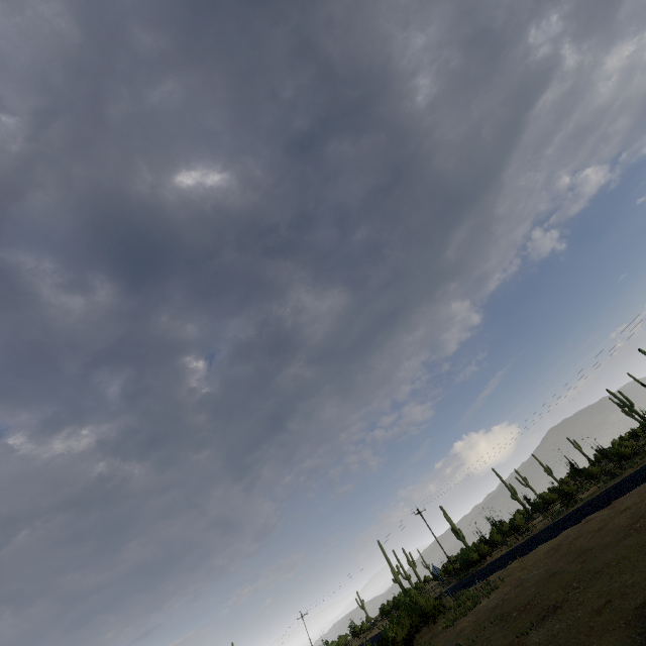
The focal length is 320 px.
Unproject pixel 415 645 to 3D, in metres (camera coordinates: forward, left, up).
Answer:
(18.91, -5.41, -18.88)

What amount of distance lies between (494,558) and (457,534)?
24883mm

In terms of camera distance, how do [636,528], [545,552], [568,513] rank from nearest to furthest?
[636,528]
[545,552]
[568,513]

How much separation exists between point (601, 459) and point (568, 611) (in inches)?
2630

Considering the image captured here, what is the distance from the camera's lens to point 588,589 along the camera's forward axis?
36.2 ft

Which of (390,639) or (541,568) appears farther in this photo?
(390,639)

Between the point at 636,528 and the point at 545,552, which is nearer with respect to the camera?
the point at 636,528

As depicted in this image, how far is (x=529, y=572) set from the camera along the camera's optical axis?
1811 cm

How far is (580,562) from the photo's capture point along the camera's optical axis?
14.1 metres

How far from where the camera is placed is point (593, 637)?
827 centimetres

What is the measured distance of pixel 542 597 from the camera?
13.3m

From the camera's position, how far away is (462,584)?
100 ft

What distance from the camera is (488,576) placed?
24.9 metres

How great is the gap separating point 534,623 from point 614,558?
3786 mm

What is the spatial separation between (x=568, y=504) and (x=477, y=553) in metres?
12.9

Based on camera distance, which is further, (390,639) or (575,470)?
(575,470)

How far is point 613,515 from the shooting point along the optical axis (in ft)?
56.1

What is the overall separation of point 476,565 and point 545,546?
22603 millimetres

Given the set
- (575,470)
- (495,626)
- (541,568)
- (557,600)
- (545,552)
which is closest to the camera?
(557,600)

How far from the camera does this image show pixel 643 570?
9.57 meters

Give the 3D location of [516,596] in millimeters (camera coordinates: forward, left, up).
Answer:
(16016, -9584, -13538)

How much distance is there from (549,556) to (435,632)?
858cm

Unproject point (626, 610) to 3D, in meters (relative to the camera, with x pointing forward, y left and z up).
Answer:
(8.38, -7.86, -7.45)
